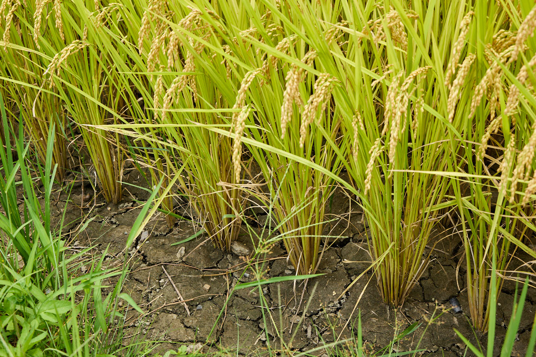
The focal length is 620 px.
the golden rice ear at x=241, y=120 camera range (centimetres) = 110
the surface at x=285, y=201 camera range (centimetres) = 163
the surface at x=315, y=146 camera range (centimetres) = 151
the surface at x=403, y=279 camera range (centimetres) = 160
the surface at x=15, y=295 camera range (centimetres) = 141
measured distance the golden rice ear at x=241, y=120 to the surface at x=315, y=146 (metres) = 0.44
